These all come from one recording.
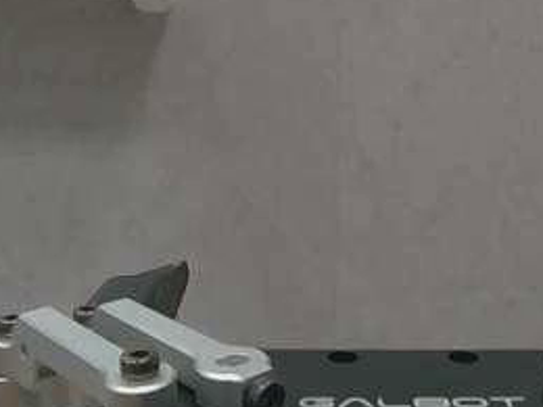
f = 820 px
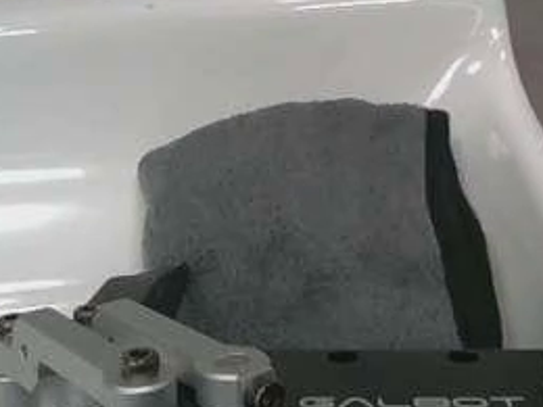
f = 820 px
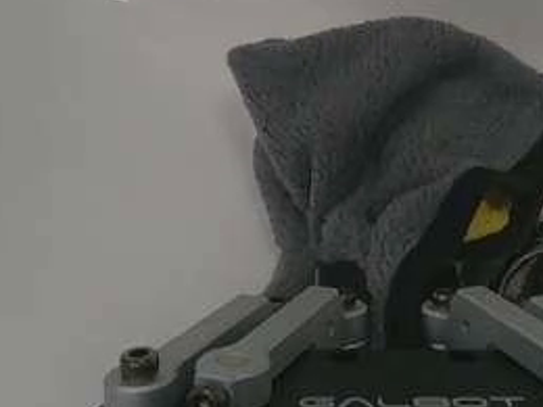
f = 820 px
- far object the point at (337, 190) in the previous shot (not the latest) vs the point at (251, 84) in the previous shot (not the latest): point at (251, 84) in the previous shot (not the latest)
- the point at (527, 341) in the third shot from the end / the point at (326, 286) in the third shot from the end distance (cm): 20.6
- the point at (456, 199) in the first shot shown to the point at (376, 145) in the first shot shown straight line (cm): 9.5
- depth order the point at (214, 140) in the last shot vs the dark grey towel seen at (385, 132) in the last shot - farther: point at (214, 140) in the last shot
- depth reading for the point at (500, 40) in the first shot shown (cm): 78.7
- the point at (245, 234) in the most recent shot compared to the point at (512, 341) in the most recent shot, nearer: point at (512, 341) in the most recent shot
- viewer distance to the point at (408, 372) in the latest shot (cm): 13.8
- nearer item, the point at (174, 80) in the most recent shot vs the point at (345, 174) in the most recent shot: point at (345, 174) in the most recent shot
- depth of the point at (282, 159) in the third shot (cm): 20.6
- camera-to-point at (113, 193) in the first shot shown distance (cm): 78.0
